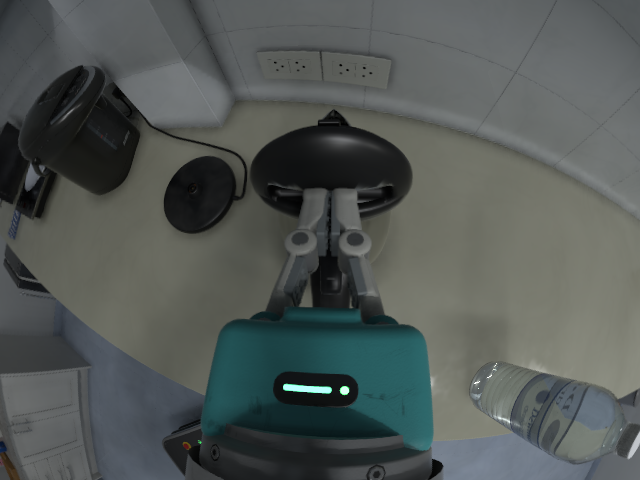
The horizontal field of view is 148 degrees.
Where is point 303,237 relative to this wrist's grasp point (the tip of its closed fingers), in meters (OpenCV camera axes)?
(-0.011, 0.014, -0.023)

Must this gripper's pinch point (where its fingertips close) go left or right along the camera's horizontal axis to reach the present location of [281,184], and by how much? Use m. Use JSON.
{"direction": "left", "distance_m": 0.024}

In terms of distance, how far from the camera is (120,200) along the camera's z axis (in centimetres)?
45.3

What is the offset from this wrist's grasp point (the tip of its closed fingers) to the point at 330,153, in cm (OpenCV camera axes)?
(0.0, -2.2, -1.8)

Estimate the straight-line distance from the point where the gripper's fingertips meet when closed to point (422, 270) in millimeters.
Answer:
307

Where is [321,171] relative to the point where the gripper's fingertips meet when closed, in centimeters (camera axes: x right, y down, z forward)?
(-0.4, -1.6, -1.1)

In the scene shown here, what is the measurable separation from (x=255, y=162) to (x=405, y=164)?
74mm

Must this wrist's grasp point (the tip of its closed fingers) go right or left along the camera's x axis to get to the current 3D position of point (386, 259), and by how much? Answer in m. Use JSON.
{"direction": "right", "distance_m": 0.100}

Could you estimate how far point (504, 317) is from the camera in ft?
1.113

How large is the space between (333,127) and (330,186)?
0.093 ft

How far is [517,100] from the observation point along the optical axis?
30.0cm

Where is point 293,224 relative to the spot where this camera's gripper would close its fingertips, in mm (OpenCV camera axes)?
(-30, 0, 115)

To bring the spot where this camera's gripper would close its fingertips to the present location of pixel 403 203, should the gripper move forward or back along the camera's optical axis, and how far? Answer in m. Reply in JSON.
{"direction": "forward", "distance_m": 0.284}

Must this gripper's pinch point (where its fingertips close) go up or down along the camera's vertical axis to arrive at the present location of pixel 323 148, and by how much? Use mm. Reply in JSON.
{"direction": "up", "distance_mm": 24}

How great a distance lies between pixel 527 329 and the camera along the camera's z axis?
0.327 m

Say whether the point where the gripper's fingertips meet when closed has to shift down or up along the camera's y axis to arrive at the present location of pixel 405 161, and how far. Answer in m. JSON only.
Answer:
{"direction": "up", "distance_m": 0.024}

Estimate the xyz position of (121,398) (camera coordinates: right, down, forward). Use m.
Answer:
(-1.398, 1.116, 1.090)

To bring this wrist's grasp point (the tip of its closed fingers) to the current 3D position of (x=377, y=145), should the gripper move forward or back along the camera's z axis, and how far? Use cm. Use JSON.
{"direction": "back", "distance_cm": 1.8}

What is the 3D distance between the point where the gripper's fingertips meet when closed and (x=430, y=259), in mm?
315

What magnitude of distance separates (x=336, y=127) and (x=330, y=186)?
0.093ft
